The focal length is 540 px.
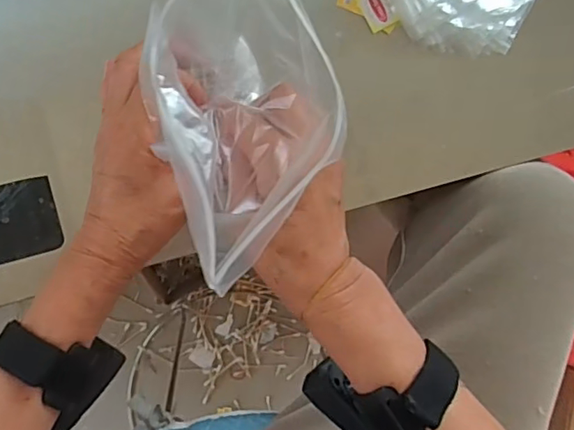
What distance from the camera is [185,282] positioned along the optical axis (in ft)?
2.947

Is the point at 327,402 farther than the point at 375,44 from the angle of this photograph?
No

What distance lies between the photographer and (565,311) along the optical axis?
0.425 meters

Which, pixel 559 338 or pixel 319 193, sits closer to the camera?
pixel 319 193

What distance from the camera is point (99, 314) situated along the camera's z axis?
0.323 metres

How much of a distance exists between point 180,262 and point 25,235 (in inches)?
18.50

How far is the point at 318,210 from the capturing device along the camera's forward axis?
0.304m

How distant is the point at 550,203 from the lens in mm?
441

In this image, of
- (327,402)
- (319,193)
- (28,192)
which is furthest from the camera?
(28,192)

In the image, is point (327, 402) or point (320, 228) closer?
point (320, 228)

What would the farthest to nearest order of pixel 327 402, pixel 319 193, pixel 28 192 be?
pixel 28 192 → pixel 327 402 → pixel 319 193

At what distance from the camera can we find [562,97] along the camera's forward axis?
1.569ft

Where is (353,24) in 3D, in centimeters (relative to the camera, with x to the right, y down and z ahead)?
(5.6, -16.2, 44.8)

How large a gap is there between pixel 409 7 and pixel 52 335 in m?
0.353

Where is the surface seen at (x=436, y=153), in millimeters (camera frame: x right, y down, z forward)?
(125, -54, 465)

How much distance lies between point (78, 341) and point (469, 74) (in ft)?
1.207

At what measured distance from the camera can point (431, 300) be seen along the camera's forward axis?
0.446 m

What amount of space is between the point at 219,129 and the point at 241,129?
15 mm

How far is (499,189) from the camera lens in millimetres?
456

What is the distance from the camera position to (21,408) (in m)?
0.292

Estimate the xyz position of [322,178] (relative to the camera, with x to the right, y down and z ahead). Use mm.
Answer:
(19, -21, 303)

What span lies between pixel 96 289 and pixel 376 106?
0.894ft

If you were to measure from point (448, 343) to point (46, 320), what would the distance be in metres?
0.284
